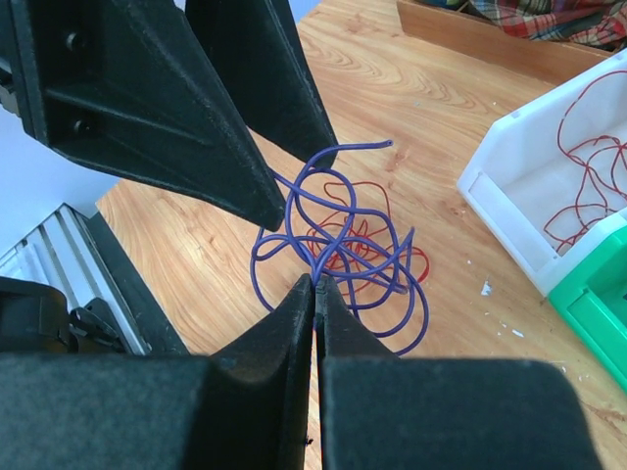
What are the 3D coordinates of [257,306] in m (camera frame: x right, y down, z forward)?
(-0.054, 0.070, 0.414)

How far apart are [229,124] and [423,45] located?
46.4 centimetres

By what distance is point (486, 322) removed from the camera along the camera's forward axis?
324mm

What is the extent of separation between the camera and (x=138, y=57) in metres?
0.120

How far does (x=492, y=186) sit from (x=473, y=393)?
0.329 meters

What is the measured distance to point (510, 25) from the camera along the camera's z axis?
361 millimetres

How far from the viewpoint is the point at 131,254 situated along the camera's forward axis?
1.714 feet

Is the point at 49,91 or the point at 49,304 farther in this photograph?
the point at 49,304

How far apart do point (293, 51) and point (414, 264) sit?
25.8 centimetres

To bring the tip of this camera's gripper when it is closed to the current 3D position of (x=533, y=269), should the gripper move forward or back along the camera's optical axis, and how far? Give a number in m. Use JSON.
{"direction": "forward", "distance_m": 0.147}

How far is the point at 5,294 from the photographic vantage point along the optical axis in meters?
0.330

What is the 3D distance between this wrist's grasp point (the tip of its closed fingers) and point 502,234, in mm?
224

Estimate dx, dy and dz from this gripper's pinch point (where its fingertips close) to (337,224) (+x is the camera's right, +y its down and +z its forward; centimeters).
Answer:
(2.3, -2.9, 27.2)

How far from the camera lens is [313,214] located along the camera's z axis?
44.4 centimetres

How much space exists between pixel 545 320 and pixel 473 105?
239mm

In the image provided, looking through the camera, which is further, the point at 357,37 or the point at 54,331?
the point at 357,37

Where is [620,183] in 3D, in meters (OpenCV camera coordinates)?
(0.253, -0.042, 0.330)

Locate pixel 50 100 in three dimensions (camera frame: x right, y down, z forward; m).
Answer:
(-0.077, -0.040, 0.127)

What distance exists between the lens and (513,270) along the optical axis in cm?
33.6

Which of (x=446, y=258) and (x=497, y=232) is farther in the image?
(x=446, y=258)

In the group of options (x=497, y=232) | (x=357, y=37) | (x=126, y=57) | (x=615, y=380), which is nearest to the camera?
(x=126, y=57)

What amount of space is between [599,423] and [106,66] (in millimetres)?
334

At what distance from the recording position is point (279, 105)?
166 mm

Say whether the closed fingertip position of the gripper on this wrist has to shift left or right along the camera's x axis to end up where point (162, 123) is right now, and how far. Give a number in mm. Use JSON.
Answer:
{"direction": "left", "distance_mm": 48}

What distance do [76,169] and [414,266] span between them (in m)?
0.507

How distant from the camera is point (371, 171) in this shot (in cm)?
44.4

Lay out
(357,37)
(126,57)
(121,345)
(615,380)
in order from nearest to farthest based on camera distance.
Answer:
(126,57), (615,380), (121,345), (357,37)
